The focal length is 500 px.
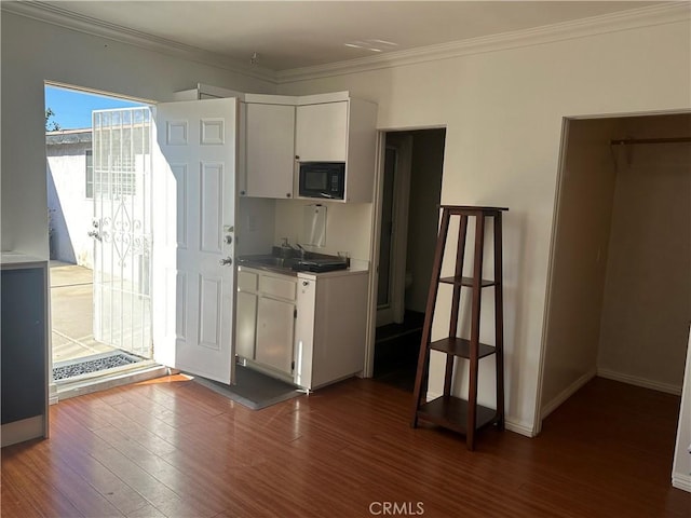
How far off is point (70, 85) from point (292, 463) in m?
2.74

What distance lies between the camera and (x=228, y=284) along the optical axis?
139 inches

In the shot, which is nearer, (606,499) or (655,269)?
(606,499)

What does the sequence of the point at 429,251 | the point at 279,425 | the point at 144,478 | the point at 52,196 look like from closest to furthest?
the point at 144,478
the point at 279,425
the point at 429,251
the point at 52,196

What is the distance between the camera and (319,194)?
3.88 meters

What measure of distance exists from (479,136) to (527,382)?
1.65 m

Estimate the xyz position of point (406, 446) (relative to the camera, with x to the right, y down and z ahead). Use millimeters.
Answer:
(369, 1135, 3016)

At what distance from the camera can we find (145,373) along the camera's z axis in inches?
152

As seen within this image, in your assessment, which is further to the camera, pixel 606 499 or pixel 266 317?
pixel 266 317

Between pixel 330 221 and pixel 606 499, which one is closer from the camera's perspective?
pixel 606 499

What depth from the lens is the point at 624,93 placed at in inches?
109

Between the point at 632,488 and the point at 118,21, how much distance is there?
4.13 metres

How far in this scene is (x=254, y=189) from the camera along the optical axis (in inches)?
161

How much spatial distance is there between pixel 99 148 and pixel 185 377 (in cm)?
205

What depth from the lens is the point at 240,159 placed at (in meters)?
3.83

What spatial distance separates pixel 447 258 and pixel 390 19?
5.27ft

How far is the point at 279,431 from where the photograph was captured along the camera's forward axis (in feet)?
10.3

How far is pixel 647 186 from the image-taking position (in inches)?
167

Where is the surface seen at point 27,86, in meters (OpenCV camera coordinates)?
(-1.93, -1.05, 3.03)

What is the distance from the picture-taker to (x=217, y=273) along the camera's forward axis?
11.7 ft

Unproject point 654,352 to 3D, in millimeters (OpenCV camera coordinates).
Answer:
(2638, 796, 4246)

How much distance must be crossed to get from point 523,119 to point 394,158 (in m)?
2.01

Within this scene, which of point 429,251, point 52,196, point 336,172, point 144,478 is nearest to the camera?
point 144,478
